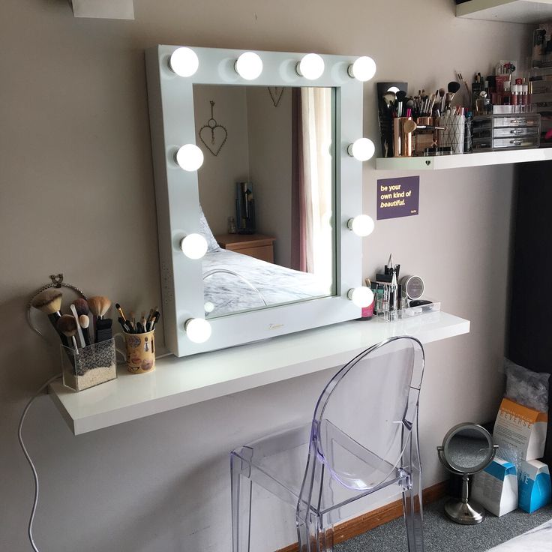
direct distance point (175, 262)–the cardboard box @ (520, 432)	1.40 metres
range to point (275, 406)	2.72 metres
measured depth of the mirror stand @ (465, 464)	3.06 metres
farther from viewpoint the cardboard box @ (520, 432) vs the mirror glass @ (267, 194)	the cardboard box
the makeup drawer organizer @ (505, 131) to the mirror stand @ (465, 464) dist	1.09 metres
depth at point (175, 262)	2.38 metres
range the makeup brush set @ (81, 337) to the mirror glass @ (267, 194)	0.63 metres
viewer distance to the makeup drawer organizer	2.76 metres
